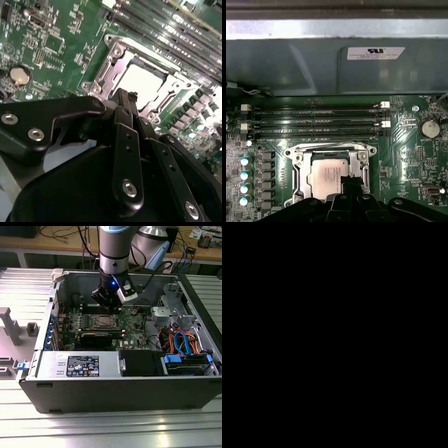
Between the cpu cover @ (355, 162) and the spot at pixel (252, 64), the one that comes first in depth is the spot at pixel (252, 64).
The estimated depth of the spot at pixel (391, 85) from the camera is 0.176 metres.
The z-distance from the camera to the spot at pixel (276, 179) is 0.200 metres.
